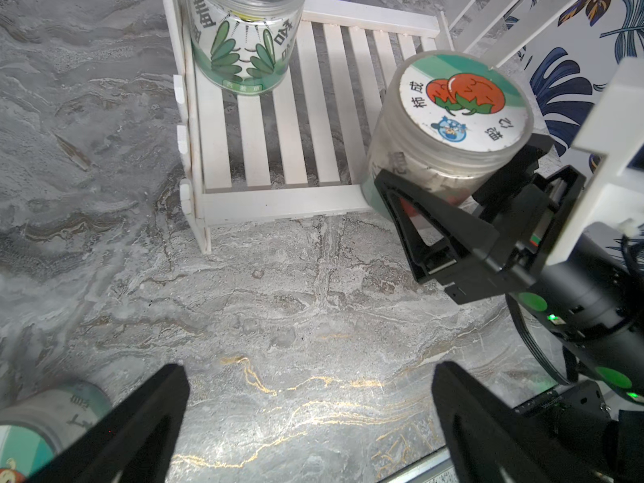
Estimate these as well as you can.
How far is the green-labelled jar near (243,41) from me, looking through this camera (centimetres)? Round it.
17 cm

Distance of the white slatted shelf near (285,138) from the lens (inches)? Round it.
9 in

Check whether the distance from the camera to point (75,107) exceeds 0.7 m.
No

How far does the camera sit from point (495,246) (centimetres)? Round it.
17 cm

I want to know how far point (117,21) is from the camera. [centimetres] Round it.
33 cm

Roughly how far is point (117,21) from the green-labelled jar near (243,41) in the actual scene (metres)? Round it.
0.30 m

